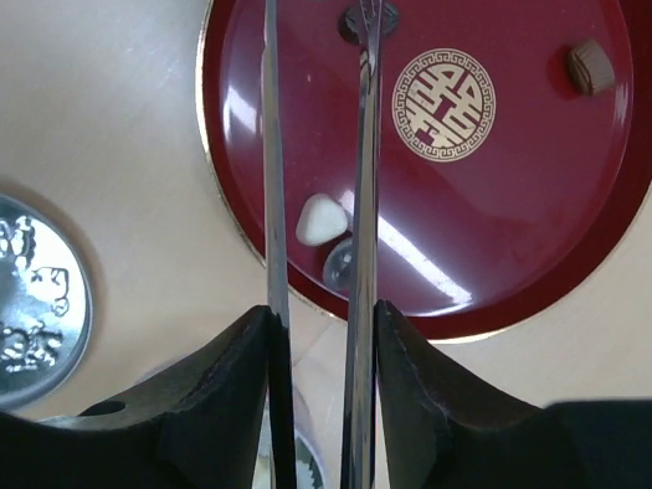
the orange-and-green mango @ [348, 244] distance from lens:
Not visible
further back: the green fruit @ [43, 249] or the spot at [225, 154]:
Green fruit not visible
depth to the plate @ [537, 235]:
33.8 centimetres
distance from camera to the spot at [340, 359]:
33.3 centimetres
